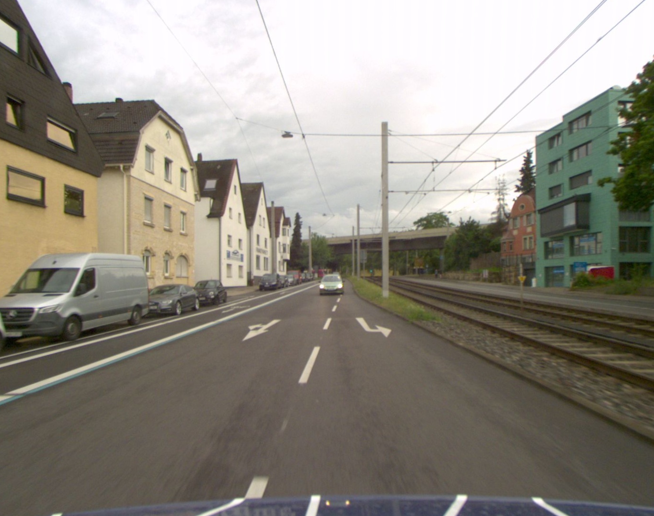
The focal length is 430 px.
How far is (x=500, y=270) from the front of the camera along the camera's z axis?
60.2m

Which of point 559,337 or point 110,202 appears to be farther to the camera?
point 110,202

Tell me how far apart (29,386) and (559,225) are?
49538 millimetres

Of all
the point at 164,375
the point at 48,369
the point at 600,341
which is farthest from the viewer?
the point at 600,341

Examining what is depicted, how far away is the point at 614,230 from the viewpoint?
40.0 metres

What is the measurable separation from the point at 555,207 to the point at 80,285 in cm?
4765

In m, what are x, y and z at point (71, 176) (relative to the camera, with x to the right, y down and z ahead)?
(-11.80, -3.72, 19.86)

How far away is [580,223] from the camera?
42.4 metres

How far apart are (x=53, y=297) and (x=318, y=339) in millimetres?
7199

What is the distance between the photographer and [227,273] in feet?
140

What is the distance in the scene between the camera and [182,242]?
106ft

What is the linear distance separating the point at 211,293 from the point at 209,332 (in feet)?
39.0

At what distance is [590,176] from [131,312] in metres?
44.5

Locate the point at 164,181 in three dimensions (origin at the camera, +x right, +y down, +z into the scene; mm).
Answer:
(-11077, -5122, 29437)

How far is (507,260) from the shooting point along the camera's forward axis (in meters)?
66.2

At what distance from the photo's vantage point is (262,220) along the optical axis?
196 ft

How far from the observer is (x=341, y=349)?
935cm

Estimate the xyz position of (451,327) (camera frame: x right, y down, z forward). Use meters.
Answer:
(3.53, 1.99, 12.29)

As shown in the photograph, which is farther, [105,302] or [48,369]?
[105,302]

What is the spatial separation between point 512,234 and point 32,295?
214ft

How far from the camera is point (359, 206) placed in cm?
5906

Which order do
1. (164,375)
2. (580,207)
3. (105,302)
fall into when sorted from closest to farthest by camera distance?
(164,375)
(105,302)
(580,207)
